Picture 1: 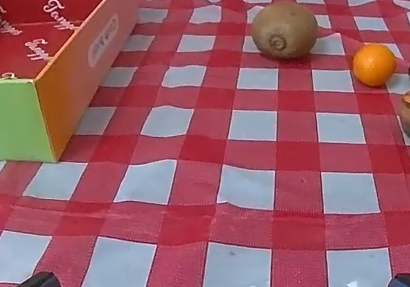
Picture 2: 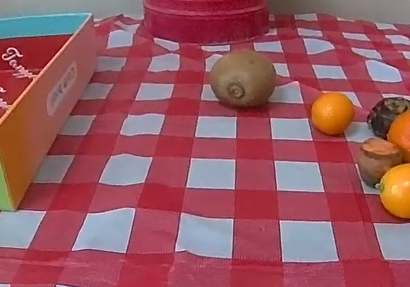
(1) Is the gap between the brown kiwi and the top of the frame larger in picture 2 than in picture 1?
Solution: Yes
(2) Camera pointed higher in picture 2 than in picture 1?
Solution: Yes
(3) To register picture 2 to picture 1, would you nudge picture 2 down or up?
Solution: Up
